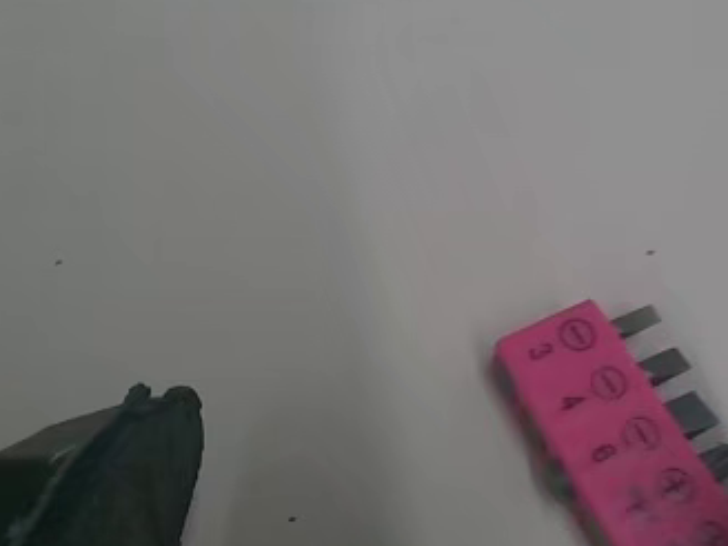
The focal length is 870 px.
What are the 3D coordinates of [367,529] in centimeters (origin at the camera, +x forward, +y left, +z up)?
(10.6, 0.0, -3.1)

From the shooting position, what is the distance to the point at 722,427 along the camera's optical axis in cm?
11.1

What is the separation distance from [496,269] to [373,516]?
4.0 centimetres

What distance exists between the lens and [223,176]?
13.3cm

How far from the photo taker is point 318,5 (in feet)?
0.49

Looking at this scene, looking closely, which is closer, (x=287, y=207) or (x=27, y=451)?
(x=27, y=451)

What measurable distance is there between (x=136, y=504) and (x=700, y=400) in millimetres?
73

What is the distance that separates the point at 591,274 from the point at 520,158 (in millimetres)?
23

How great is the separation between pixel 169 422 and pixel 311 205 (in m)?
0.05

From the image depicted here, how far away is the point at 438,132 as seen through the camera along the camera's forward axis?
0.452 ft

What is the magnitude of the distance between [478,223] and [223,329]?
0.04m

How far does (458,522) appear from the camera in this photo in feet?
0.35

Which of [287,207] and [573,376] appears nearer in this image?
[573,376]

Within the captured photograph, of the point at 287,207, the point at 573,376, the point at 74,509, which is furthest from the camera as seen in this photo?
the point at 287,207

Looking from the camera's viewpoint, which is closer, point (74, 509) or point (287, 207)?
point (74, 509)

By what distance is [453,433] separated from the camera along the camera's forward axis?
11.2 centimetres

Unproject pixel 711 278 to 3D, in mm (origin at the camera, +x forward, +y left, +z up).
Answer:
(123, -51, -1)

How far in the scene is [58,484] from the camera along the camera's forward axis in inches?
2.69

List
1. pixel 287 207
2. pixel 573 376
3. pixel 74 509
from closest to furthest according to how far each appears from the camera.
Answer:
1. pixel 74 509
2. pixel 573 376
3. pixel 287 207

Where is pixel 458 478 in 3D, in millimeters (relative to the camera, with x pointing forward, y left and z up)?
(109, -12, -26)

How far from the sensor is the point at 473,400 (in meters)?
0.11

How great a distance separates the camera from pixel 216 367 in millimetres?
117

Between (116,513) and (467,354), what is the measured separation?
5.6 cm
